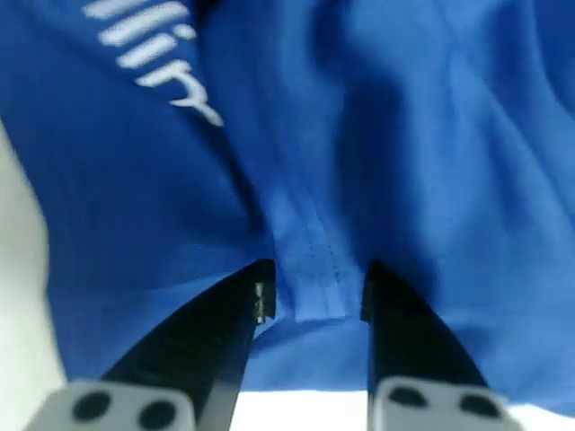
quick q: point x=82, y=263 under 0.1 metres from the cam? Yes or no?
No
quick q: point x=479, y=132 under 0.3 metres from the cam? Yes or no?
Yes
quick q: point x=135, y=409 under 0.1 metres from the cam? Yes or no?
Yes
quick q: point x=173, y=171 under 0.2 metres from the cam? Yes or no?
Yes
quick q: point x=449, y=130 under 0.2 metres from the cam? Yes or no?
Yes
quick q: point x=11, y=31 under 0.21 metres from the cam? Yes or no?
Yes
